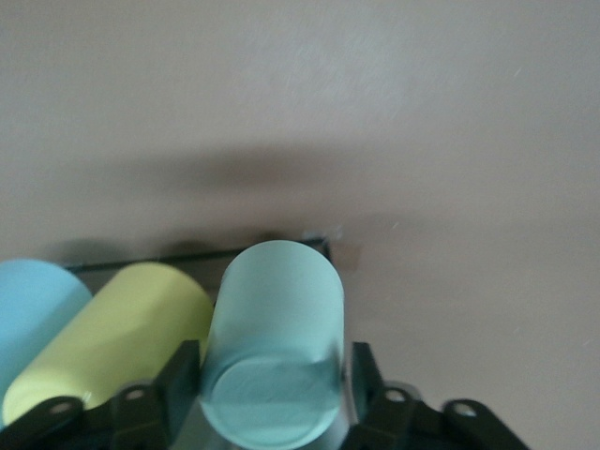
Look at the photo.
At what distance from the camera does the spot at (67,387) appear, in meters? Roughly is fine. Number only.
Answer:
0.15
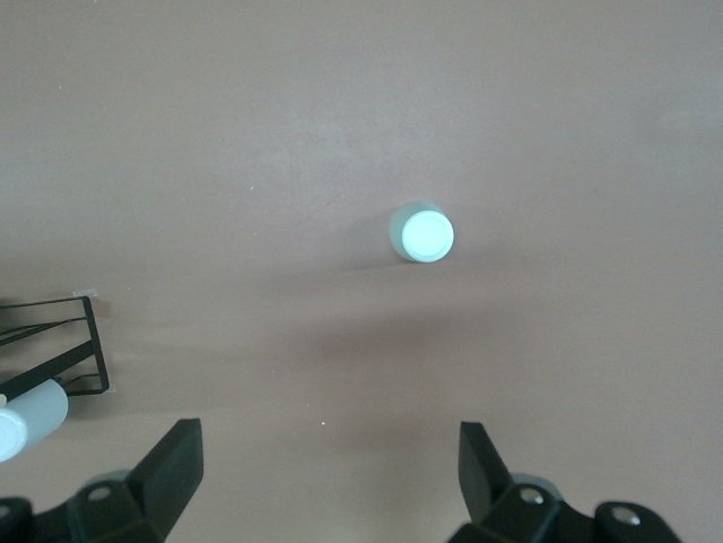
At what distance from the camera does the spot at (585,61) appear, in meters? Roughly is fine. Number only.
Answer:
0.52
